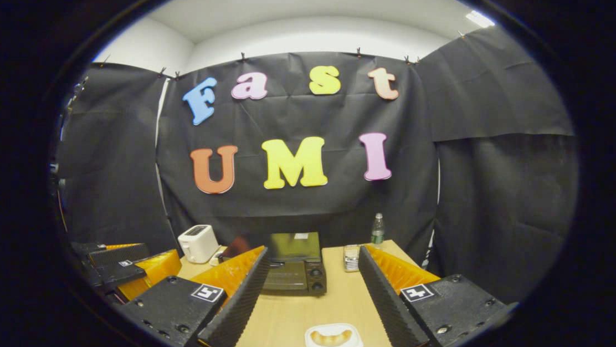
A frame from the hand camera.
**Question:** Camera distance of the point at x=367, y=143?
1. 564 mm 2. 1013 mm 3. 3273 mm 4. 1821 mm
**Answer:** 2

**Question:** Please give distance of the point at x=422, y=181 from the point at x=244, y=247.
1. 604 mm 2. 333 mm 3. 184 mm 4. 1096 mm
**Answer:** 4

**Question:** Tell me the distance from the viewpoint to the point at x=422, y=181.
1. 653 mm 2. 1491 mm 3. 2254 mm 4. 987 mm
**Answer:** 4

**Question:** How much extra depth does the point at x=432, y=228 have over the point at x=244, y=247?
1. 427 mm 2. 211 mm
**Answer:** 1

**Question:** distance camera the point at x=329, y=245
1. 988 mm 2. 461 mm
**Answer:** 1

